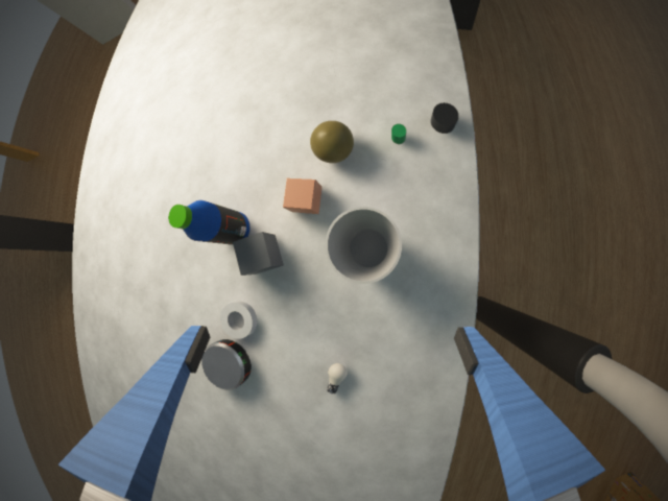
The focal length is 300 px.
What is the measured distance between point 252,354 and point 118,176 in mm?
499

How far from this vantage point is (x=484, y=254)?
3.552 feet

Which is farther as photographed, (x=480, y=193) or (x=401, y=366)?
(x=480, y=193)

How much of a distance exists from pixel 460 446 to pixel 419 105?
1354 mm

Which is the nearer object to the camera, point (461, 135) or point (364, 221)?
point (364, 221)

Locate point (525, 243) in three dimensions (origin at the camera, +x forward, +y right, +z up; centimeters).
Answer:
(105.0, 78.6, 2.8)

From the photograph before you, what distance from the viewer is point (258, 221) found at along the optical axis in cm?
47.2

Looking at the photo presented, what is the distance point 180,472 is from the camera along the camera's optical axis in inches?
19.58

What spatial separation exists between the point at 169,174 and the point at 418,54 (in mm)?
516

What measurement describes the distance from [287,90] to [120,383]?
73.6 centimetres

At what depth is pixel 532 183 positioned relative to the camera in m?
1.048

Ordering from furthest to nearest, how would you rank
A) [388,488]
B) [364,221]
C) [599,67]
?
1. [599,67]
2. [388,488]
3. [364,221]

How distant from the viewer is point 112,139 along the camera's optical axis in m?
0.557

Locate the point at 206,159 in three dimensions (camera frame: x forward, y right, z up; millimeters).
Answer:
(497, -235, 168)

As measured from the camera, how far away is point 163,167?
1.694 feet

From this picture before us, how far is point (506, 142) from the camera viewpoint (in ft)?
3.519

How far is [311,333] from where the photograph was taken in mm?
450
